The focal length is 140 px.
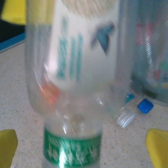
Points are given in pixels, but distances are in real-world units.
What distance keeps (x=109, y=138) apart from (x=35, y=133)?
0.577 ft

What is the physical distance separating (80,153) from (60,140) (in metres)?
0.015

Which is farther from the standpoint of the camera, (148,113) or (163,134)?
(148,113)

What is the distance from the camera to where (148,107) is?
30.9 centimetres

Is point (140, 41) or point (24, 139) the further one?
point (24, 139)

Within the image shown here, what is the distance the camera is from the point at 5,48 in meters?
0.606

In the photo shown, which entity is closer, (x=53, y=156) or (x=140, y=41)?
(x=53, y=156)

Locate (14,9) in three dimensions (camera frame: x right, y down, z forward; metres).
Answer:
(-0.061, -0.065, 0.116)

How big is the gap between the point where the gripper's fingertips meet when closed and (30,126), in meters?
0.291

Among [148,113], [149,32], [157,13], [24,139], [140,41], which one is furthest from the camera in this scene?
[148,113]

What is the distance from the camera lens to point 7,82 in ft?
1.462

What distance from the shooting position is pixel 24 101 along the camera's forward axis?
0.392m

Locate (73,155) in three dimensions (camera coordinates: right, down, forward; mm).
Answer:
(-7, 44, 83)

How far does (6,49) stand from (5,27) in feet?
0.329

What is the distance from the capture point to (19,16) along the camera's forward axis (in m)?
0.117

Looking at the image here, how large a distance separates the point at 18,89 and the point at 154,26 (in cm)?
39.4

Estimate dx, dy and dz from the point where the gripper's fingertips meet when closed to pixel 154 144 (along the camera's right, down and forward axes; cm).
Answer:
(4.5, 0.2, -0.8)

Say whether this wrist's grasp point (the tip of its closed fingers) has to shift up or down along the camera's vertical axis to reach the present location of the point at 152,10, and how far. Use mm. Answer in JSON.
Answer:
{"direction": "up", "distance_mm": 153}

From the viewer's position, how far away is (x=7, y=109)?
38.0 cm

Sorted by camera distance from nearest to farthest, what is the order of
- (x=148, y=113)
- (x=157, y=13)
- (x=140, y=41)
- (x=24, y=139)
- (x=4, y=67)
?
1. (x=157, y=13)
2. (x=140, y=41)
3. (x=24, y=139)
4. (x=148, y=113)
5. (x=4, y=67)

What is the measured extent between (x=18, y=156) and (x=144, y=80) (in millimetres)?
341

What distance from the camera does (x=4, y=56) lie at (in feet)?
1.765

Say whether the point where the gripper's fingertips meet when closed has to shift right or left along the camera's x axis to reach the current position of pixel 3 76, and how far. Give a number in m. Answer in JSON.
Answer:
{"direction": "left", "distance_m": 0.280}

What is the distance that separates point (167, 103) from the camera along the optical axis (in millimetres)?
341

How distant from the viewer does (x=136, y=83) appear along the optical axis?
337 millimetres

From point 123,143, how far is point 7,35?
66.0 cm

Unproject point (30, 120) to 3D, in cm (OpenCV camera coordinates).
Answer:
(-14.0, 9.5, 35.2)
